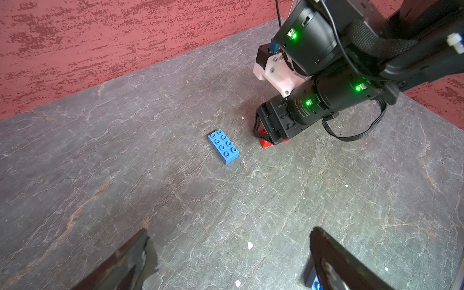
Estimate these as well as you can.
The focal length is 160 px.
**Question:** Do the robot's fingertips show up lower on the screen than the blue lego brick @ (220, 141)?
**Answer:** Yes

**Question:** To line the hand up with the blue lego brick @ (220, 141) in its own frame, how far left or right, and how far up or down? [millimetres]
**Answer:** Left 20 mm; down 53 mm

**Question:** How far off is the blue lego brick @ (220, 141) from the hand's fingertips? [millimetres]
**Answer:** About 232 mm

